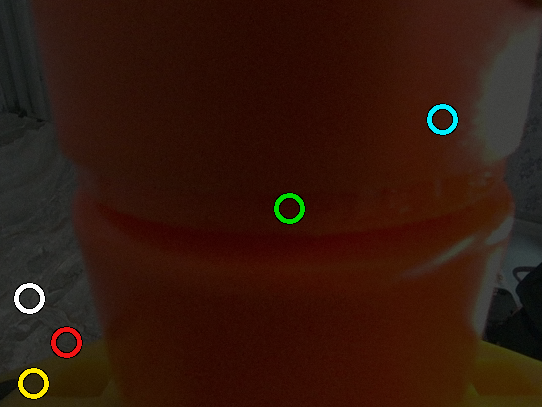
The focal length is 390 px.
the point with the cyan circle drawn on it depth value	0.043 m
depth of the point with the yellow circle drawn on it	0.064 m
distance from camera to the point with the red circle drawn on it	0.384 m
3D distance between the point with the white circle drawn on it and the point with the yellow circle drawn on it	0.410 m
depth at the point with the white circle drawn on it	0.407 m
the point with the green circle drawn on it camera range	0.046 m
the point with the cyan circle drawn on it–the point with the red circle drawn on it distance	0.430 m
